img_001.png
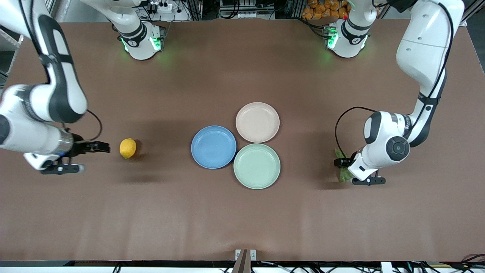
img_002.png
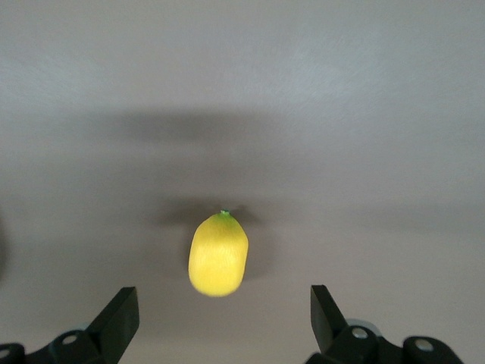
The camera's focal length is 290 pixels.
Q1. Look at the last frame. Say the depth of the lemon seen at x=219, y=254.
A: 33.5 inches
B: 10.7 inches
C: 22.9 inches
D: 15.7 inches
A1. B

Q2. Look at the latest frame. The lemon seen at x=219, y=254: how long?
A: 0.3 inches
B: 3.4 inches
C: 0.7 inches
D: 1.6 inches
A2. B

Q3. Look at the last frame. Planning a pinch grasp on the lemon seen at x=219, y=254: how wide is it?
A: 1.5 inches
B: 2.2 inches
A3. B

